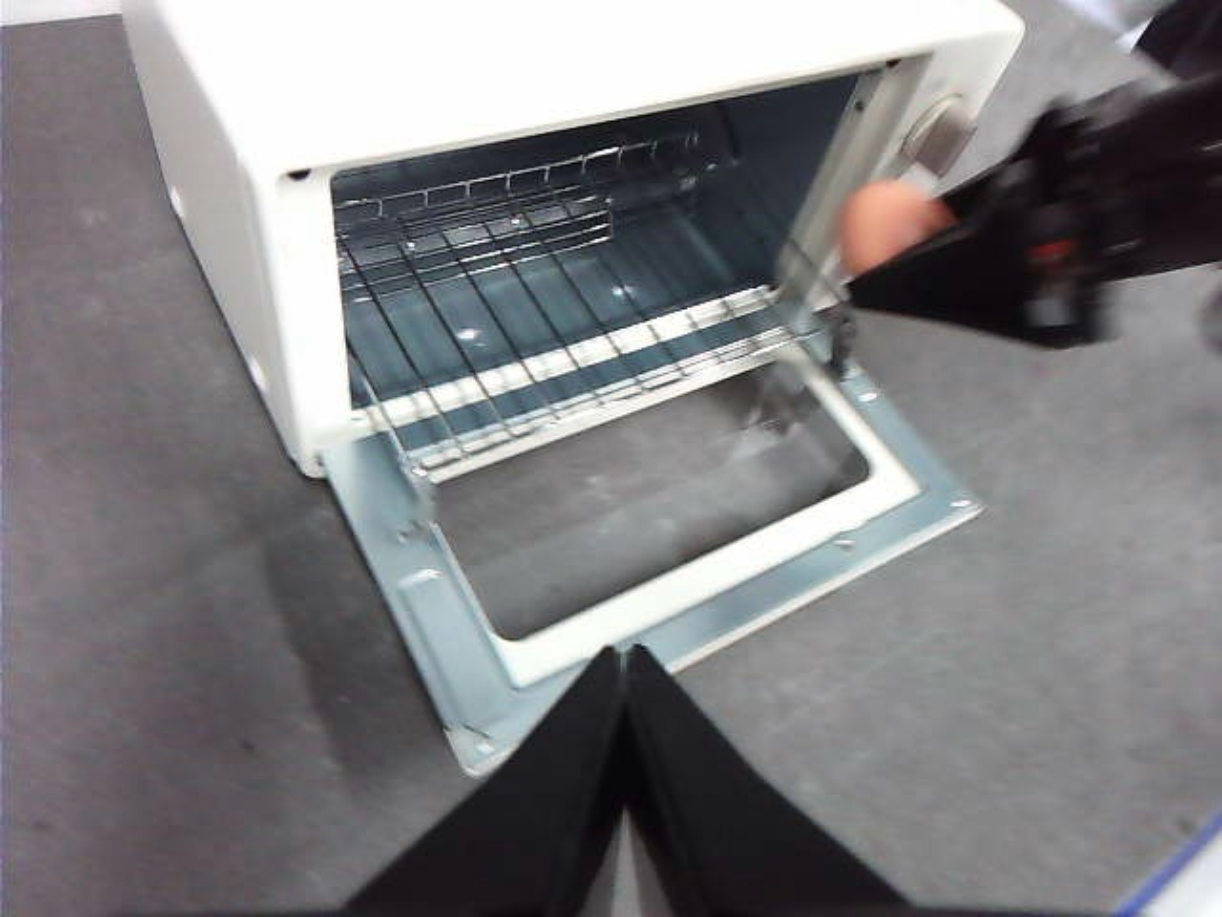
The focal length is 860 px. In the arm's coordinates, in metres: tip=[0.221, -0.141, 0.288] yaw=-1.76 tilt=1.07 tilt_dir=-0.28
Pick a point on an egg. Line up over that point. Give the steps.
Egg: at (892, 220)
Where the gripper would land: below the picture
Error right in the picture ≈ 0.128 m
Error up in the picture ≈ 0.261 m
Picture right, in the arm's axes = (cos(yaw), sin(yaw)) = (cos(-1.76), sin(-1.76)) = (-0.188, -0.982)
Picture up, in the arm's axes = (-sin(yaw), cos(yaw)) = (0.982, -0.188)
Move = error right × picture right + error up × picture up = 0.128 × (-0.188, -0.982) + 0.261 × (0.982, -0.188) = (0.232, -0.175) m
Goal = tip + move = (0.221, -0.141) + (0.232, -0.175) = (0.453, -0.316) m
Length of the move = √(0.232² + (-0.175)²) = 0.291 m
Already lined up (within 0.02 m)? 0.291 ≥ 0.02, so no
